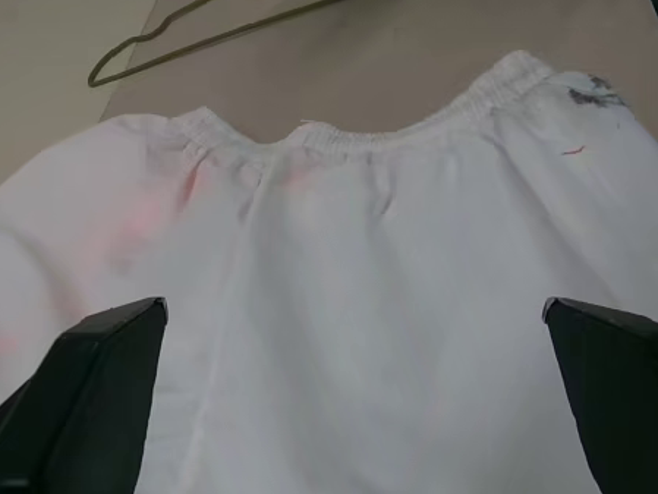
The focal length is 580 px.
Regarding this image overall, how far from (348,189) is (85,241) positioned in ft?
0.498

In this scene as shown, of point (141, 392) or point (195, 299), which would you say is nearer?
point (141, 392)

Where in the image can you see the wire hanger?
[258, 13]

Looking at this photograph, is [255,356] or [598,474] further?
[255,356]

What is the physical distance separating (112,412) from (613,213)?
0.233 metres

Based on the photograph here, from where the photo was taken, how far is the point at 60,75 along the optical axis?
51.5 centimetres

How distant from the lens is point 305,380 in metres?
0.242

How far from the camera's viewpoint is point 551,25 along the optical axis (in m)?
0.358

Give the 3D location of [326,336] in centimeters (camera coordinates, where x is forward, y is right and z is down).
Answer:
(25.3, -0.2, 4.0)

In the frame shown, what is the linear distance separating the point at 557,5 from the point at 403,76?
0.341ft

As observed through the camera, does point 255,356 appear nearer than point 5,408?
No

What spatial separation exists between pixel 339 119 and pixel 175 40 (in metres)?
0.210

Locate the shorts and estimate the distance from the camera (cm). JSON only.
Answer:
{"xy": [389, 345], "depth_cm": 24.7}

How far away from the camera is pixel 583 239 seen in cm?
25.3

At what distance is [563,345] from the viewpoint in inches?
3.85

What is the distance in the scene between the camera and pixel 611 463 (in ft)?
0.276

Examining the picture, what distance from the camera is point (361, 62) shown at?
390 mm

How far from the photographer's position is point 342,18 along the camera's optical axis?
432 mm

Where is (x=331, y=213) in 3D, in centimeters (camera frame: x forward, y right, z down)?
(29.6, 0.1, -1.7)
